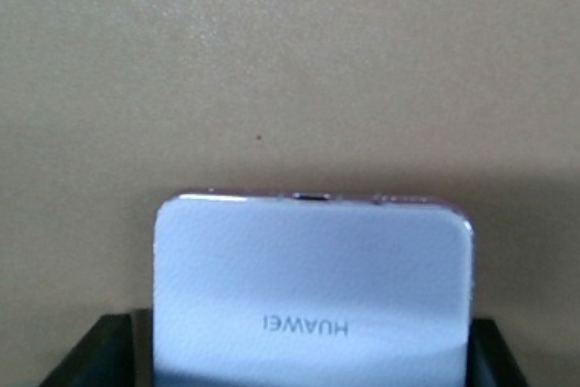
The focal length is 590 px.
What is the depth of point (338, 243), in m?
0.136
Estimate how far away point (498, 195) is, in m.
0.151
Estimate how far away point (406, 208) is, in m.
0.134
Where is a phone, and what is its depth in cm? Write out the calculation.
Pixel: (311, 312)
Opposite edges: (153, 337), (465, 341)
Span in pixels = √((465 - 153)² + (341 - 337)²) = 312 px
Real span ≈ 7.3 cm
Depth = focal length · real span / span in pixels = 590 · 7.3 / 312 = 13.8 cm
